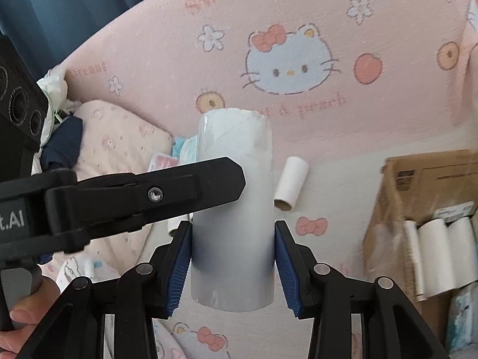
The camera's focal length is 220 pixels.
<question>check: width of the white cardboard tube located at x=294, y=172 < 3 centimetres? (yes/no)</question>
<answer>no</answer>
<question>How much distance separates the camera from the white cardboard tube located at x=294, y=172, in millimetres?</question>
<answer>roughly 395 millimetres</answer>
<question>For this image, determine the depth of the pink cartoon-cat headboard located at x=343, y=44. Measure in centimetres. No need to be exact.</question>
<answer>roughly 35 centimetres</answer>
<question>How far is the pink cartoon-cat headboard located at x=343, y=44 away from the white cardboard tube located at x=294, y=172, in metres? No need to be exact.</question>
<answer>roughly 0.27 metres</answer>
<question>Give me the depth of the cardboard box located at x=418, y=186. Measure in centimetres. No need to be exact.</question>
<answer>roughly 18 centimetres</answer>
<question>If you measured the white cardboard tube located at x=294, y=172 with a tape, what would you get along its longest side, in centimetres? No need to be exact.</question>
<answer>roughly 10 centimetres</answer>
